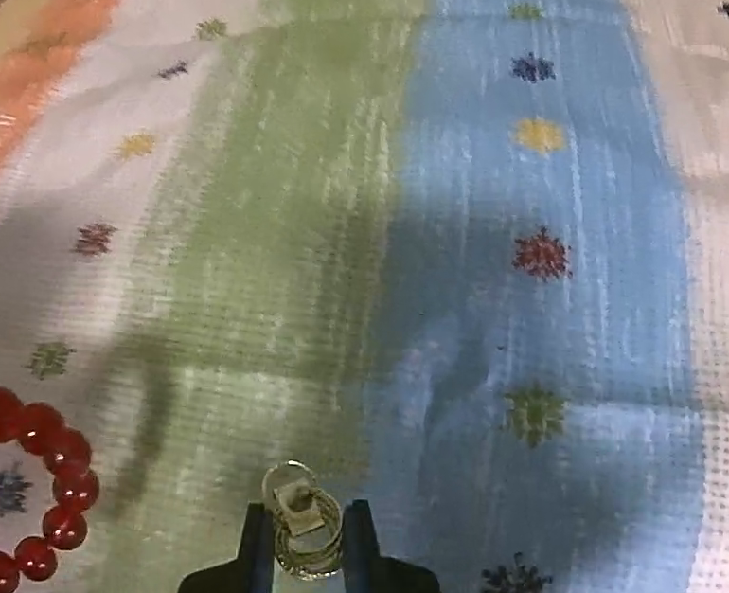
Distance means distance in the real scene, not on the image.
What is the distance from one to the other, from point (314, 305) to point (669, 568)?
0.15m

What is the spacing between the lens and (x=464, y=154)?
238 millimetres

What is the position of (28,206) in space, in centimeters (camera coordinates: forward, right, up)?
(26.3, -17.1, 5.2)

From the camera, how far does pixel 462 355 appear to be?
194mm

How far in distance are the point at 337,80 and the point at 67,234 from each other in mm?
149

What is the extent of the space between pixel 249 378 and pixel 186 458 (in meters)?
0.04

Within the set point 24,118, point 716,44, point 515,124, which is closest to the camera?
point 515,124

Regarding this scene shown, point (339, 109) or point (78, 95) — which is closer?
point (339, 109)

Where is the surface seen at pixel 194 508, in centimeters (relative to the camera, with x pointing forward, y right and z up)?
(17.8, -5.6, -7.0)

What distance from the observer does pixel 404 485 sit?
174 millimetres

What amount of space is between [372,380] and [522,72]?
0.17 m

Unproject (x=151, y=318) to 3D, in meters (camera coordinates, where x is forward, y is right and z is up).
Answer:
(0.218, -0.083, -0.007)

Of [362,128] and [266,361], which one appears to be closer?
[266,361]

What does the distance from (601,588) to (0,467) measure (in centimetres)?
22.3

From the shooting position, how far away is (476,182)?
0.23 meters

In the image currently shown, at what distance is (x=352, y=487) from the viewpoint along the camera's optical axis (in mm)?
176

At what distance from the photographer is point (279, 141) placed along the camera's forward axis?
25.8 centimetres

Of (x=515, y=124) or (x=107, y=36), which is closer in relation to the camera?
(x=515, y=124)

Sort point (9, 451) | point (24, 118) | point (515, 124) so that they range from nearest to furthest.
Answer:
point (9, 451), point (515, 124), point (24, 118)

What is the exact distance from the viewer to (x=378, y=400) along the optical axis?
0.623ft

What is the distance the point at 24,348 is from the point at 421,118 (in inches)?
7.90

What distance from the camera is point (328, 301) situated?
0.21 m

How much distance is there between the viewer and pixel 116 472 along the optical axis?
0.19 meters
